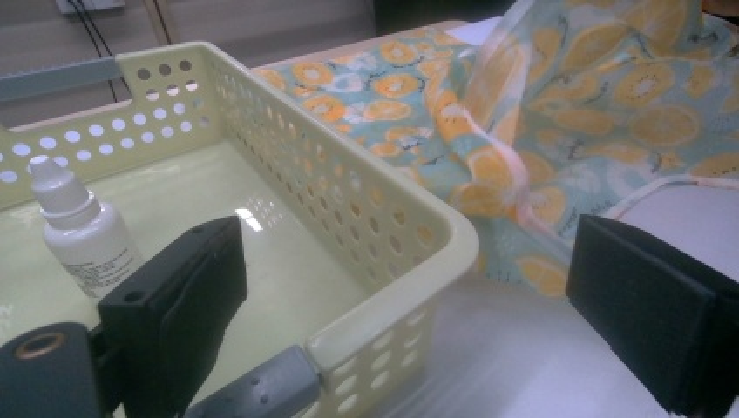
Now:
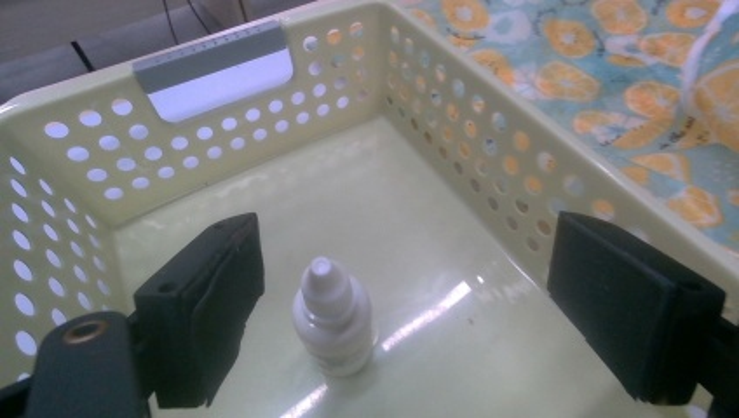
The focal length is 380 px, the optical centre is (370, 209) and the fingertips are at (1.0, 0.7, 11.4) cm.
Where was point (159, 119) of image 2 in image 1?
[2, 126]
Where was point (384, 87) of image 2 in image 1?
[223, 117]
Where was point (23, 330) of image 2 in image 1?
out of view
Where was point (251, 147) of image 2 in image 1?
[99, 159]
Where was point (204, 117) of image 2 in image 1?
[46, 128]
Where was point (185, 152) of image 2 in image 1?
[28, 159]
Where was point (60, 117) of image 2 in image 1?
out of view
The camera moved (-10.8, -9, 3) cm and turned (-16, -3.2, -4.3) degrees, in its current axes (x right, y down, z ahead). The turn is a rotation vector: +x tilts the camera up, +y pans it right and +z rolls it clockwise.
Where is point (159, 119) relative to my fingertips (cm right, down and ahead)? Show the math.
Same point in image 1: (2, 126)
Lens distortion: small
Without the rotation = (2, 126) rotated by (16, 3.2, 4.3) degrees = (13, -17)
Parallax in x = 13 - 159 = -146 px
Pixels from centre = 13 - 370 = -357 px
Depth = (focal length * move right - pixels from centre * move ahead) / parallax = (380 * (-10.8) - (-357) * 3) / (-146) = (-4104 - (-1071)) / (-146) = -3033 / (-146) = 20.8 cm
Right of the camera = (x - centre x) * depth / focal length = (159 - 370) * 20.8 / 380 = -11.5 cm
Down from the camera = (y - centre y) * depth / focal length = (119 - 209) * 20.8 / 380 = -4.9 cm
From the fingertips = (right, down, depth) - fingertips = (-11.5, -4.9, 20.8) - (1.0, 0.7, 11.4) = (-12.5, -5.6, 9.4) cm
Between the fingers? no
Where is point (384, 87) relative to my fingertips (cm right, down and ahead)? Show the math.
Same point in image 1: (223, 117)
Lens distortion: small
Without the rotation = (223, 117) rotated by (16, 3.2, 4.3) degrees = (243, -15)
Parallax in x = 243 - 384 = -141 px
Pixels from centre = 243 - 370 = -127 px
Depth = (focal length * move right - pixels from centre * move ahead) / parallax = (380 * (-10.8) - (-127) * 3) / (-141) = (-4104 - (-381)) / (-141) = -3723 / (-141) = 26.4 cm
Right of the camera = (x - centre x) * depth / focal length = (384 - 370) * 26.4 / 380 = 1.0 cm
Down from the camera = (y - centre y) * depth / focal length = (87 - 209) * 26.4 / 380 = -8.5 cm
From the fingertips = (right, down, depth) - fingertips = (1.0, -8.5, 26.4) - (1.0, 0.7, 11.4) = (0.0, -9.2, 15.0) cm
Between the fingers? no
